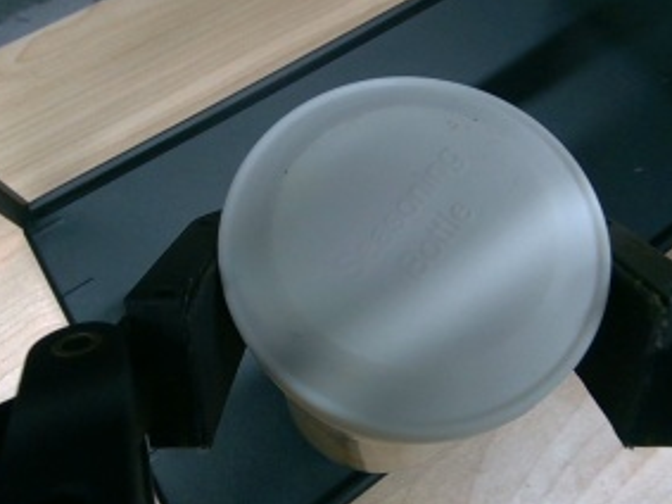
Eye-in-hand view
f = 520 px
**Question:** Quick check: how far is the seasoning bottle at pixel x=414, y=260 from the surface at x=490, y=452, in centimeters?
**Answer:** 19.2

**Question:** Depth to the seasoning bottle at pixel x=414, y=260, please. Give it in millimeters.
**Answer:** 80

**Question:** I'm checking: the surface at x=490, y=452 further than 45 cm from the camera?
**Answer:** No.

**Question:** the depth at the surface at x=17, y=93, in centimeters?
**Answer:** 36.0

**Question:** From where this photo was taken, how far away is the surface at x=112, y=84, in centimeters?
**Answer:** 36.0

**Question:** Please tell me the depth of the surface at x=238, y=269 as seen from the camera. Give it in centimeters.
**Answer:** 8.1

